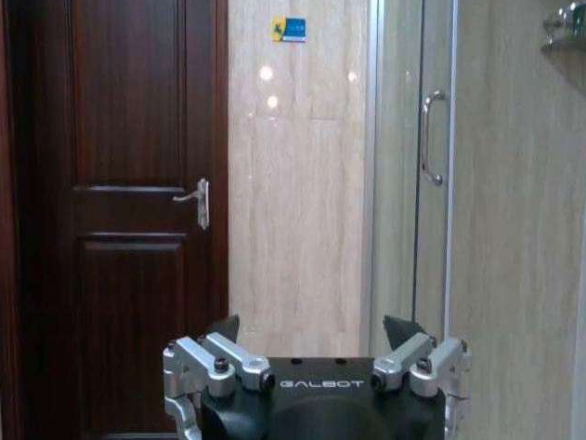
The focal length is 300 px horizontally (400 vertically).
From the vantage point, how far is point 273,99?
44.26 inches

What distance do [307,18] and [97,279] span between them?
44.33 inches

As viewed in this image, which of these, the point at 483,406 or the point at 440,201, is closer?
the point at 440,201

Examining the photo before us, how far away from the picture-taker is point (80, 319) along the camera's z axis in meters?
1.223

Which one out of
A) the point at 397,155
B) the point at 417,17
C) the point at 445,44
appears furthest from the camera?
the point at 397,155

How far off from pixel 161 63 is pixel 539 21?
1.480 meters

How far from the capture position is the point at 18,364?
3.641 ft

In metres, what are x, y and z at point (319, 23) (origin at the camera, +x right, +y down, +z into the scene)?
(0.095, -0.545, 1.124)

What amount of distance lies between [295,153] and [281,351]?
0.565m

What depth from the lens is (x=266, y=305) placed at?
3.778ft

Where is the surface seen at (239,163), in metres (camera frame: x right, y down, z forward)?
(-0.202, -0.158, 1.127)

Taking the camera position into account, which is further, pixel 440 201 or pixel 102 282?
pixel 102 282

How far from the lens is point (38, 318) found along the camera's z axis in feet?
3.884

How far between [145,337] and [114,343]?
0.126 meters

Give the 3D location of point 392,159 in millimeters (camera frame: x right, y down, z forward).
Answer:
(357, -163, 1089)

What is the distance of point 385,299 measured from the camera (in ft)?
3.509

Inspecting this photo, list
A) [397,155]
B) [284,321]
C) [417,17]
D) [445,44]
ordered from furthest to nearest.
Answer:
[284,321]
[397,155]
[417,17]
[445,44]

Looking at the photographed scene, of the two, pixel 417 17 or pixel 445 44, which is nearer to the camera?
pixel 445 44

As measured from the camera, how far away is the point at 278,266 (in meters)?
1.148

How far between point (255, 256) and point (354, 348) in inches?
18.36

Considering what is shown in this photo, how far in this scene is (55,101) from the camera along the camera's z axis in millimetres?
1180

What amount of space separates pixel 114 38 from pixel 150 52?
5.64 inches

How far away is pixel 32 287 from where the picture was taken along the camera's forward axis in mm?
1160
